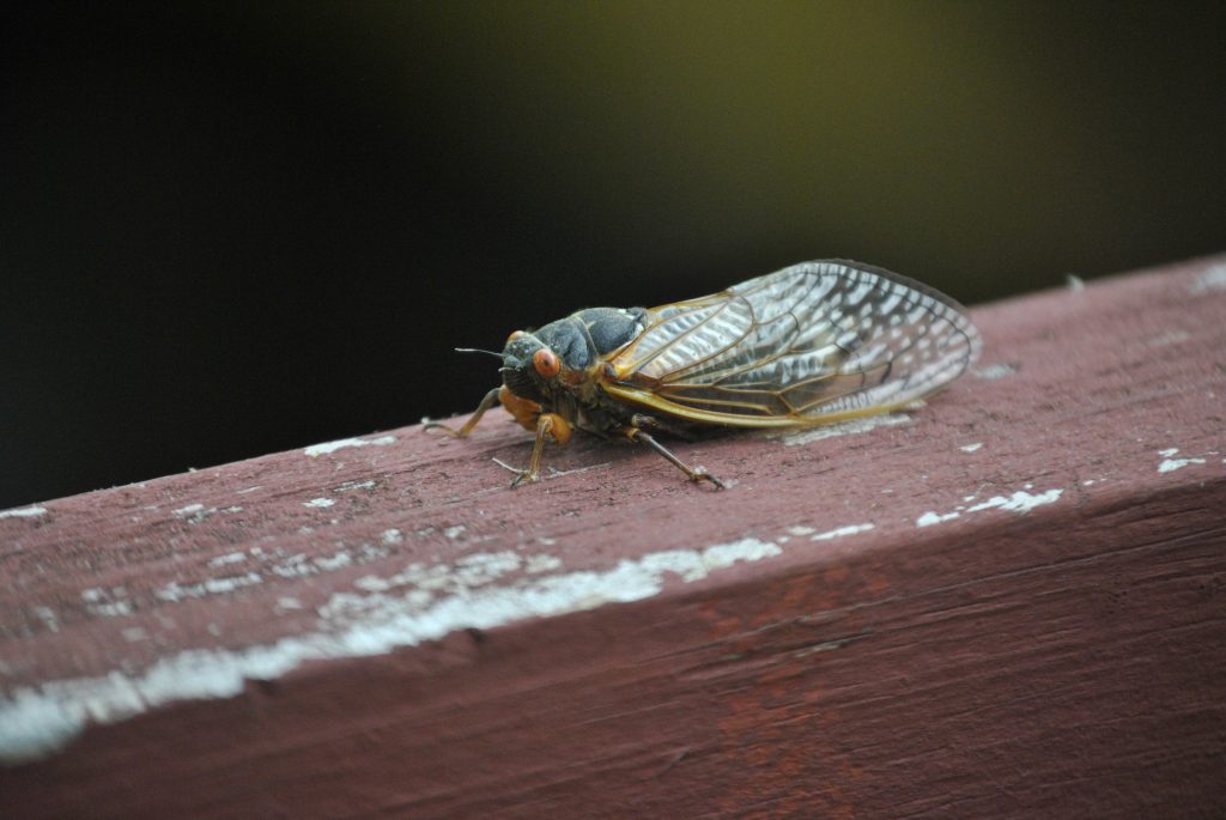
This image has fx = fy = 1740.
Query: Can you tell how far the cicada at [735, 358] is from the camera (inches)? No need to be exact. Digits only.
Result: 5
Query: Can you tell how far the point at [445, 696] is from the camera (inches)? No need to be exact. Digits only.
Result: 3
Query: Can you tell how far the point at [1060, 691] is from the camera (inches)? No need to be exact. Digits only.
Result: 3
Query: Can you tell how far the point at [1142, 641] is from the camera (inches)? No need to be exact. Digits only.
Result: 3
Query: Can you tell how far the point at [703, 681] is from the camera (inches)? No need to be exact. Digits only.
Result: 3
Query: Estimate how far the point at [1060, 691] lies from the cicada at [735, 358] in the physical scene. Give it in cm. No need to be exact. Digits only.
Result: 4
